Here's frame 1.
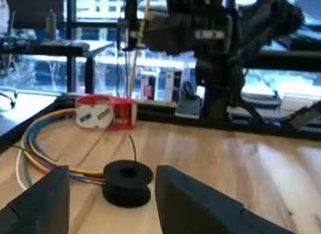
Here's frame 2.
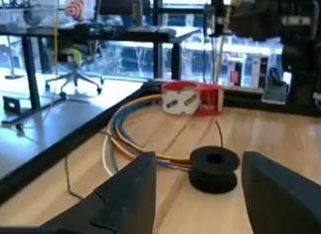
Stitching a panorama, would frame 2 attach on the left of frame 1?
Yes
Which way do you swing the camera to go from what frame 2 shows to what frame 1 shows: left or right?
Right
